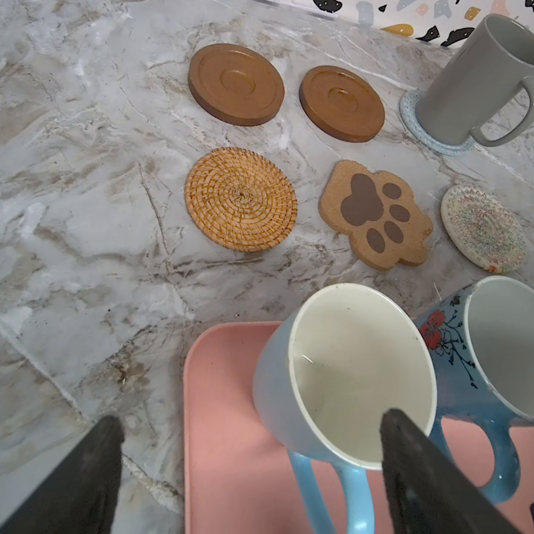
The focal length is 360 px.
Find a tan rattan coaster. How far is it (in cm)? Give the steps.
Position in the image: (240, 194)
Edge pixels: (190, 171), (291, 229)
Apparent size = sqrt((291 - 190)**2 + (229 - 171)**2) = 116 px
Real size ~ 10.5 cm
Depth = focal length * real size / apparent size = 360 * 10.5 / 116 = 32.6 cm
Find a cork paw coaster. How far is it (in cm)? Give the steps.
Position in the image: (368, 203)
Edge pixels: (334, 168), (421, 263)
Apparent size = sqrt((421 - 334)**2 + (263 - 168)**2) = 129 px
Real size ~ 12.4 cm
Depth = focal length * real size / apparent size = 360 * 12.4 / 129 = 34.6 cm
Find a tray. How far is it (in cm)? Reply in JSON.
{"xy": [240, 482], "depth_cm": 23.1}
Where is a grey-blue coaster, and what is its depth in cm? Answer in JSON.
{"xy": [406, 105], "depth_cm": 46.6}
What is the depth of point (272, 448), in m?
0.245
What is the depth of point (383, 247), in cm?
34.8
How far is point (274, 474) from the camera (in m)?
0.238
